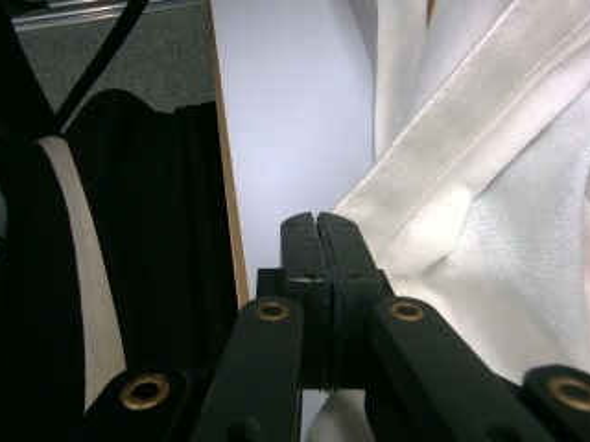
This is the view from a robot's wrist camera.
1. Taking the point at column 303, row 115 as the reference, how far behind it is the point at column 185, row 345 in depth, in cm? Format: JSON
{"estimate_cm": 4.4}
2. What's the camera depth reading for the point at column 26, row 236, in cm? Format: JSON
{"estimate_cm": 21.0}
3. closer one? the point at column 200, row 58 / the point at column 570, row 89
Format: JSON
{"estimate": "point at column 570, row 89"}
